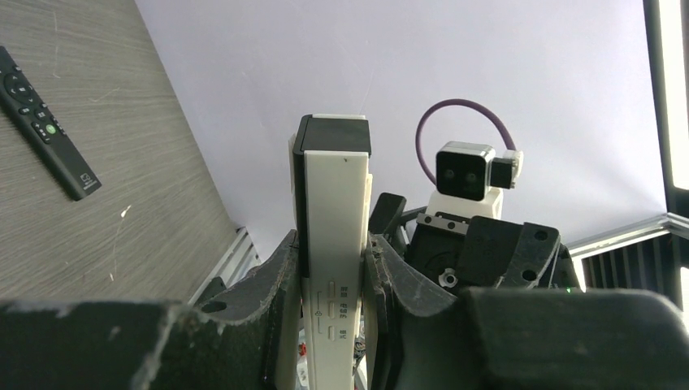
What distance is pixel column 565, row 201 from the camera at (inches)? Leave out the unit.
30.8
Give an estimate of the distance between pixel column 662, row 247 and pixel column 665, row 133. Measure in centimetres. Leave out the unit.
84.9
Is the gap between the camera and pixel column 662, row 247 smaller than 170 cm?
No
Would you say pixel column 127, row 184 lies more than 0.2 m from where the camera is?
Yes
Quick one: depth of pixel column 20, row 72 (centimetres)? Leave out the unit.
33.4
